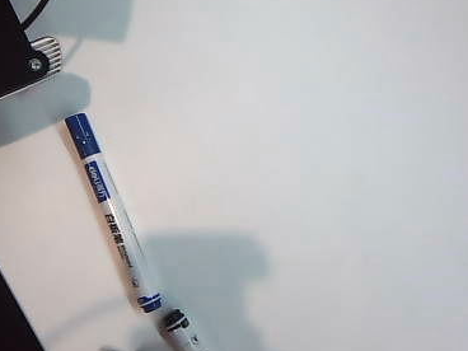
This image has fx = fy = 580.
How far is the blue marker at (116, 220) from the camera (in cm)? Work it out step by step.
True size ≈ 14.3 cm
Opposite edges: (74, 116), (153, 310)
Size in pixels = √((153 − 74)² + (310 − 116)²) = 209 px
Distance = focal length × true size ÷ size in pixels = 580 × 14.3 ÷ 209 = 39.7 cm
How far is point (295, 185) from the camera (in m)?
0.430
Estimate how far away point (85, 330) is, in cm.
39.1
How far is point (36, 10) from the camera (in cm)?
41.1
